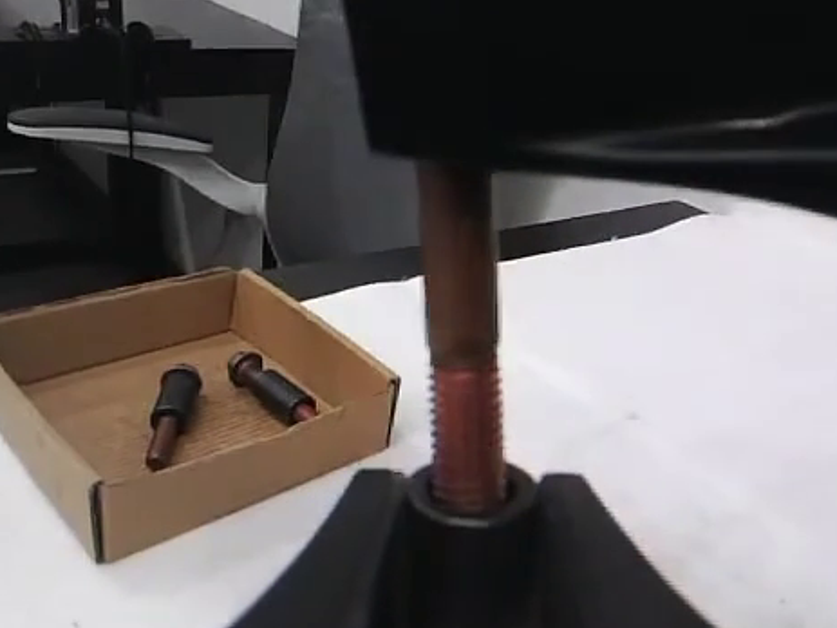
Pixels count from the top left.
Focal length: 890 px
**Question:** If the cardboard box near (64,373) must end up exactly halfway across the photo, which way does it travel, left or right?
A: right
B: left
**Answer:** A: right

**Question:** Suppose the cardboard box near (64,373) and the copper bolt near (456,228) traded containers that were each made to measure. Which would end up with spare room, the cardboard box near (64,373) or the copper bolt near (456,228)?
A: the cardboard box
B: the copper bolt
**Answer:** B: the copper bolt

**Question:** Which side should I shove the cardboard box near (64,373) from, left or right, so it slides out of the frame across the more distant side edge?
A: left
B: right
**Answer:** A: left

